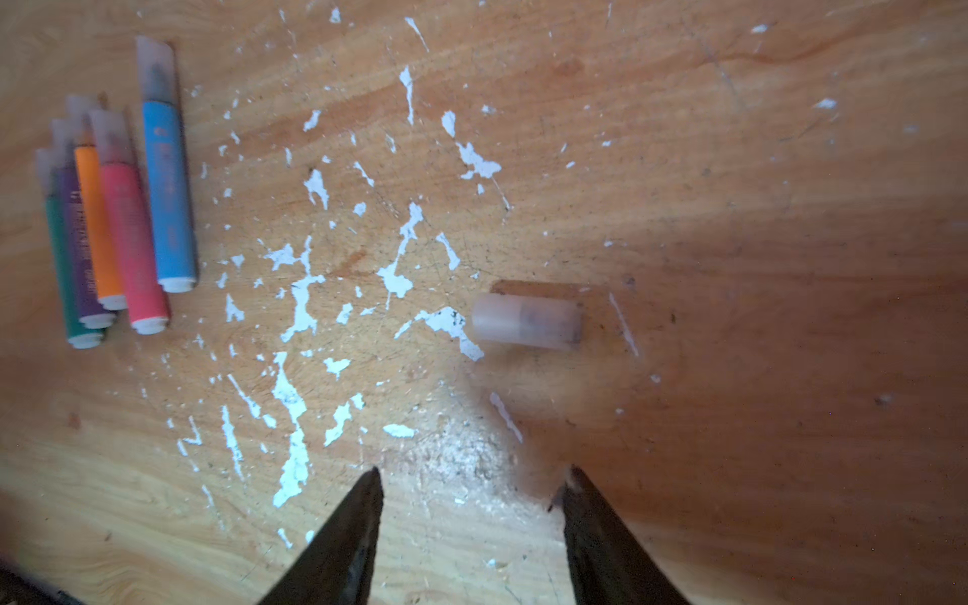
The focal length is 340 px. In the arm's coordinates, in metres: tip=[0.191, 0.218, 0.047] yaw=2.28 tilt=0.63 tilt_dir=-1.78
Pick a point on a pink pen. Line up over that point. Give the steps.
Pink pen: at (119, 173)
Where the gripper would land: (504, 442)
Error right in the image ~ -0.238 m
Error up in the image ~ 0.121 m
Image right, in the arm's axes = (cos(yaw), sin(yaw)) = (cos(2.28), sin(2.28)) = (-0.651, 0.759)
Image up, in the arm's axes = (-sin(yaw), cos(yaw)) = (-0.759, -0.651)
Move = error right * image right + error up * image up = -0.238 * (-0.651, 0.759) + 0.121 * (-0.759, -0.651) = (0.063, -0.259) m
Goal = tip + move = (0.191, 0.218) + (0.063, -0.259) = (0.254, -0.041) m
Length of the move = sqrt(0.063**2 + (-0.259)**2) = 0.267 m
Lined up before the move (within 0.02 m)? 0.267 >= 0.02, so no
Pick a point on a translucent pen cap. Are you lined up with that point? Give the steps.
Translucent pen cap: at (156, 55)
Where the gripper would land: (504, 442)
Error right in the image ~ -0.205 m
Error up in the image ~ 0.181 m
Image right, in the arm's axes = (cos(yaw), sin(yaw)) = (cos(2.28), sin(2.28)) = (-0.651, 0.759)
Image up, in the arm's axes = (-sin(yaw), cos(yaw)) = (-0.759, -0.651)
Move = error right * image right + error up * image up = -0.205 * (-0.651, 0.759) + 0.181 * (-0.759, -0.651) = (-0.004, -0.273) m
Goal = tip + move = (0.191, 0.218) + (-0.004, -0.273) = (0.187, -0.055) m
Length of the move = sqrt((-0.004)**2 + (-0.273)**2) = 0.273 m
Lined up (within 0.02 m)? 0.273 >= 0.02, so no
